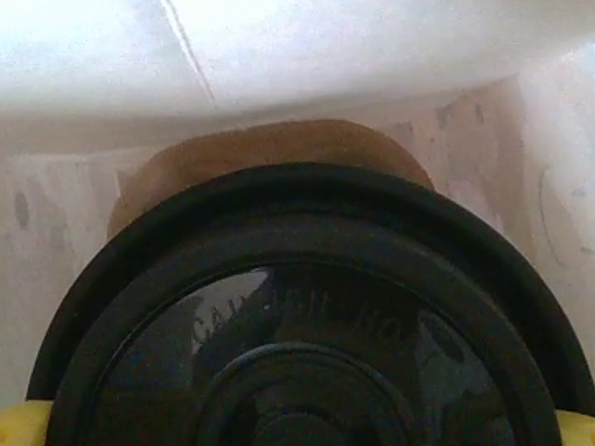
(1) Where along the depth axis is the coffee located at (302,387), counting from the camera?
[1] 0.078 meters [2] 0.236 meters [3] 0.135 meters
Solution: 1
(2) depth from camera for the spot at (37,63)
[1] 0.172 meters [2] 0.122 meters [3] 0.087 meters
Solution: 3
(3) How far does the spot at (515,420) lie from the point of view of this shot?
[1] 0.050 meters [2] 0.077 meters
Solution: 2
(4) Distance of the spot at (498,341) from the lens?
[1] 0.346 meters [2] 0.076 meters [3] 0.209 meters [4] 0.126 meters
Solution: 2
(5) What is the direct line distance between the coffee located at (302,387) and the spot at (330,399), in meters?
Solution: 0.004 meters
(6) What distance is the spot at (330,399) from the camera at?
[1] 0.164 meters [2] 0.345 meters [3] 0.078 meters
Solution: 3
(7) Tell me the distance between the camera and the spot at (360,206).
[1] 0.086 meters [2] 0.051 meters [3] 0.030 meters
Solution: 1
